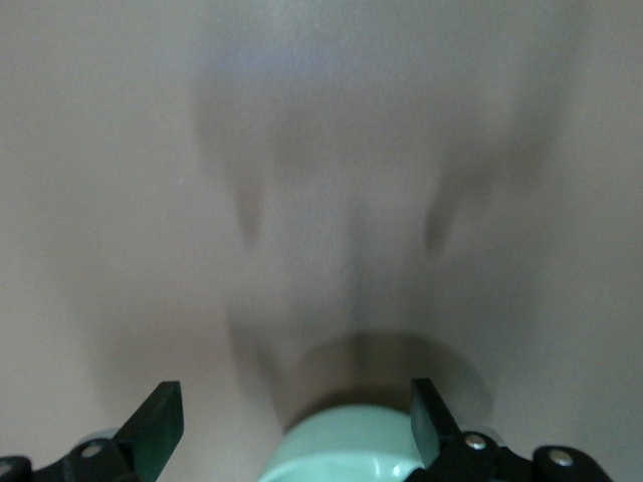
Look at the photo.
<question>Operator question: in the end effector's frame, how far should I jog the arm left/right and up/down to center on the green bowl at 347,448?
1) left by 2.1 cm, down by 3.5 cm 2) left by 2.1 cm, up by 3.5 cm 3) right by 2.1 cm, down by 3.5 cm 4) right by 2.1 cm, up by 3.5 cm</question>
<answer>3) right by 2.1 cm, down by 3.5 cm</answer>
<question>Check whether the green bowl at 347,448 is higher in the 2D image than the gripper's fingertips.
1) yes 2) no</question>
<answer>2) no</answer>
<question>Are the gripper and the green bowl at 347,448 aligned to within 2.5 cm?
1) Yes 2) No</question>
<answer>2) No</answer>
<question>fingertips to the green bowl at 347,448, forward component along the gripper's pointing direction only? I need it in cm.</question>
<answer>0.8 cm</answer>
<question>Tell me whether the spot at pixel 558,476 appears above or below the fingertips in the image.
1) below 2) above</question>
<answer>1) below</answer>
